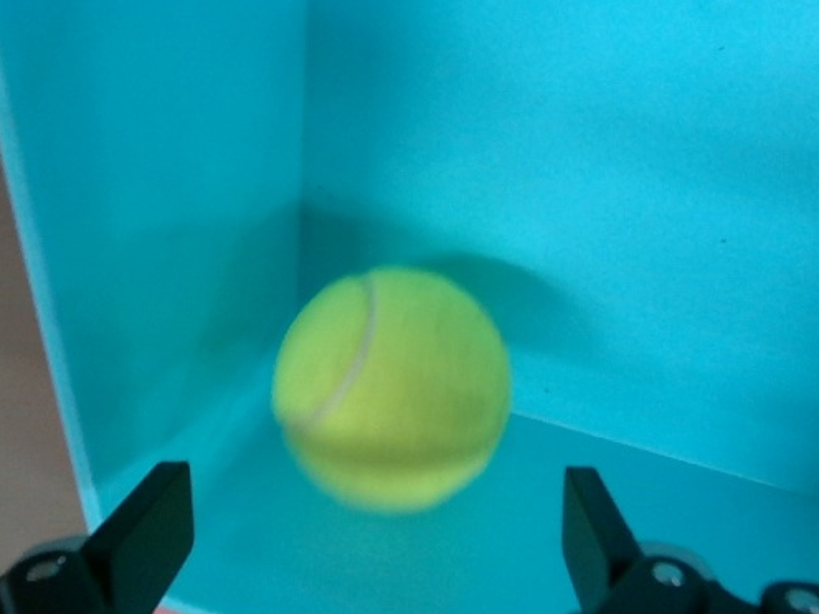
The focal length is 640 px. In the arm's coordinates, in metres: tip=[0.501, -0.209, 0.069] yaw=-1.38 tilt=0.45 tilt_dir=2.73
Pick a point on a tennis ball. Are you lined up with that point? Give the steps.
Tennis ball: at (393, 362)
Where the gripper would land: (386, 471)
Offset right in the image: about -0.001 m
Offset up in the image: about 0.026 m
Image right, in the arm's axes = (cos(yaw), sin(yaw)) = (cos(-1.38), sin(-1.38)) = (0.190, -0.982)
Image up, in the arm's axes = (-sin(yaw), cos(yaw)) = (0.982, 0.190)
Move = offset right * image right + offset up * image up = -0.001 * (0.190, -0.982) + 0.026 * (0.982, 0.190) = (0.025, 0.006) m
New position = tip + move = (0.501, -0.209) + (0.025, 0.006) = (0.526, -0.203) m
Distance to move = sqrt(0.025^2 + 0.006^2) = 0.026 m
Lined up (within 0.02 m)? 0.026 >= 0.02, so no
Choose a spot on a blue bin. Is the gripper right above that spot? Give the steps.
Blue bin: at (621, 89)
Where the gripper would land: (386, 471)
Offset right in the image: about 0.048 m
Offset up in the image: about 0.087 m
Image right, in the arm's axes = (cos(yaw), sin(yaw)) = (cos(-1.38), sin(-1.38)) = (0.190, -0.982)
Image up, in the arm's axes = (-sin(yaw), cos(yaw)) = (0.982, 0.190)
Move = offset right * image right + offset up * image up = 0.048 * (0.190, -0.982) + 0.087 * (0.982, 0.190) = (0.095, -0.031) m
New position = tip + move = (0.501, -0.209) + (0.095, -0.031) = (0.596, -0.240) m
Distance to move = sqrt(0.095^2 + (-0.031)^2) = 0.100 m
Lined up (within 0.02 m)? 0.100 >= 0.02, so no
